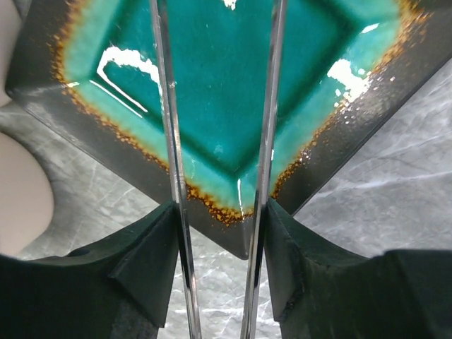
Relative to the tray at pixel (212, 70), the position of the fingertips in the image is lower.
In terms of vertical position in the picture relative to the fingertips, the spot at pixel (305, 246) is further down.
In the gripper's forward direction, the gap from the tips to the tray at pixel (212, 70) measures 7.6 centimetres.
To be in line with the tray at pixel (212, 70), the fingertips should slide 0.7 centimetres left.
